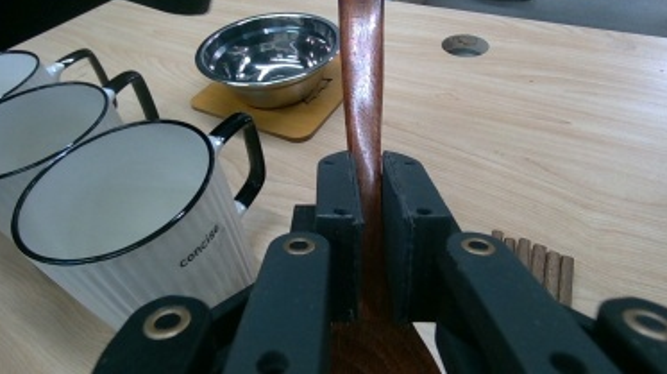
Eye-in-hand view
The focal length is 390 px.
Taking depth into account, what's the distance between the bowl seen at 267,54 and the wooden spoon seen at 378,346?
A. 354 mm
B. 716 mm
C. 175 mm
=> A.
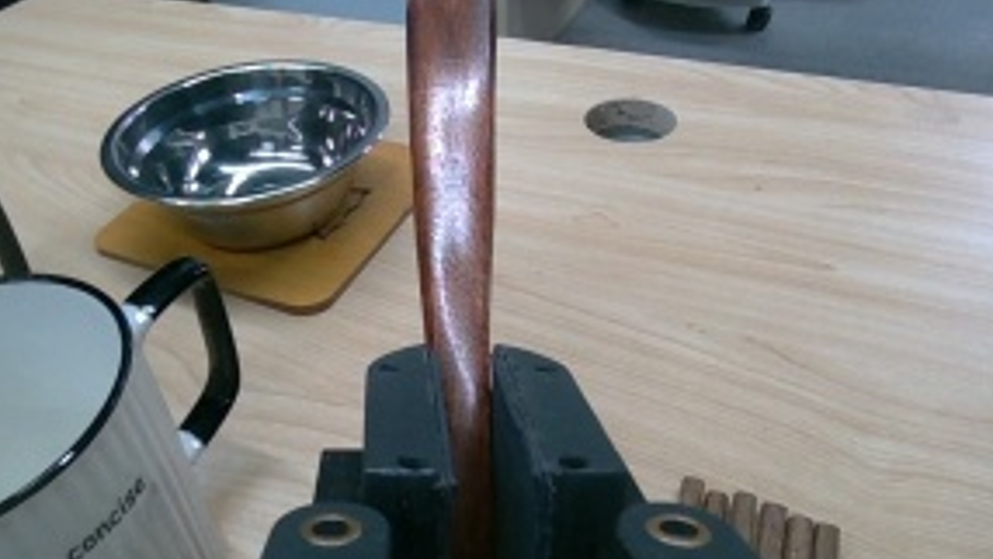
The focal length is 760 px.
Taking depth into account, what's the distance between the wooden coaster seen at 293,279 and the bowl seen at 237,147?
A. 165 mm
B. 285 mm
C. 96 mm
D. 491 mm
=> C.
